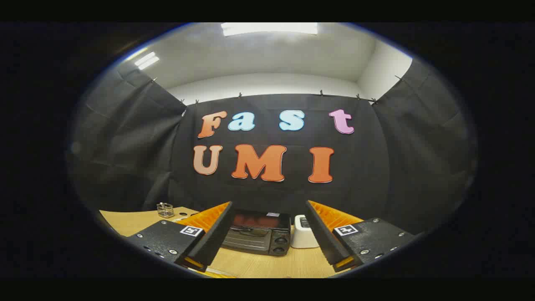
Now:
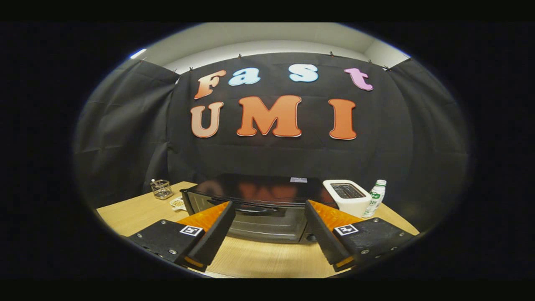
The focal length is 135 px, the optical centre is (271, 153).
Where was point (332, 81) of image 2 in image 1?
[316, 127]
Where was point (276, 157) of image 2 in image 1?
[263, 197]
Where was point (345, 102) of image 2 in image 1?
[324, 149]
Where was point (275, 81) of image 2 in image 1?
[267, 129]
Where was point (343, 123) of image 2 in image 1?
[321, 169]
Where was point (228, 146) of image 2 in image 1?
[223, 184]
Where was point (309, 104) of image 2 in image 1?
[293, 152]
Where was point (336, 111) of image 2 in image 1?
[316, 158]
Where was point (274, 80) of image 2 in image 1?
[266, 127]
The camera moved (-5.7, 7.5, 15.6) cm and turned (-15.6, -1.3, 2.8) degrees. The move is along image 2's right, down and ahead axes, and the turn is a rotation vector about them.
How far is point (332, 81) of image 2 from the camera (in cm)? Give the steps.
Same point in image 1: (316, 127)
Lens distortion: too large to triangulate
Estimated depth ≈ 71.0 cm
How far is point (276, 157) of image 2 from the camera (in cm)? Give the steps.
Same point in image 1: (263, 197)
Lens distortion: too large to triangulate
Estimated depth ≈ 79.6 cm
